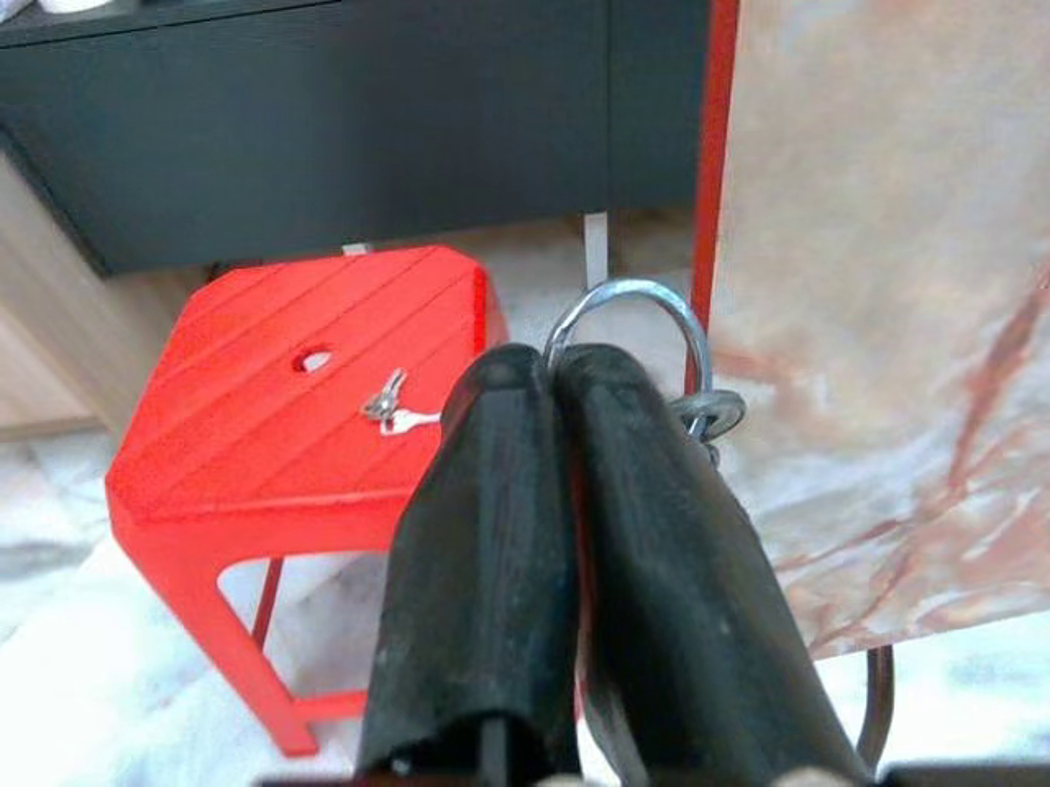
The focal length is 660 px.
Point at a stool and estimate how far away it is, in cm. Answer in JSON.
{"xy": [250, 459], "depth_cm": 48.3}
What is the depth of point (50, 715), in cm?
82.3
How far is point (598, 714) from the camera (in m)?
0.067
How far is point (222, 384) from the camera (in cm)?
55.2
